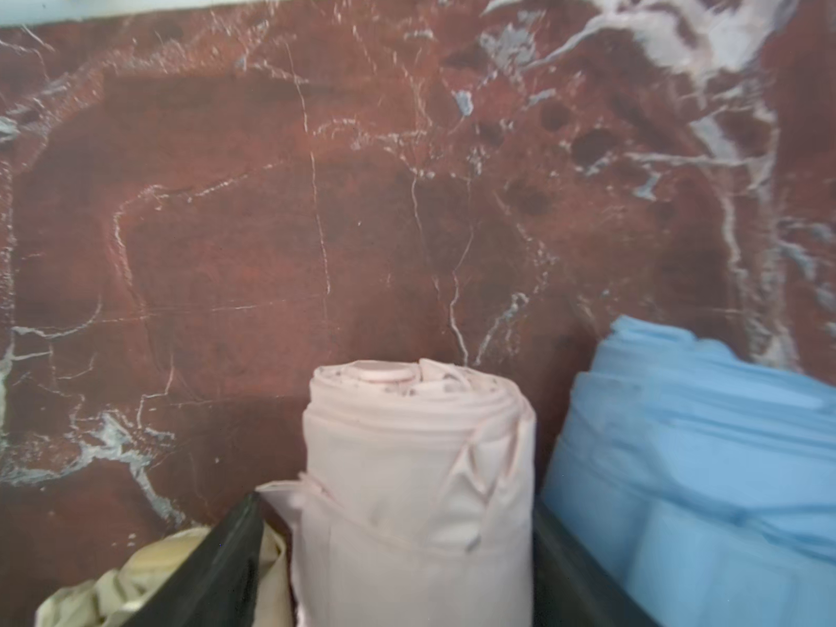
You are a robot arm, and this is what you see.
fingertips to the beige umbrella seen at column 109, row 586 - 83 mm
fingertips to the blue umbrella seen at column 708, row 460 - 73 mm
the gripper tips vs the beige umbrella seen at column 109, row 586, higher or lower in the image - higher
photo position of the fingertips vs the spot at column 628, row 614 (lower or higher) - higher
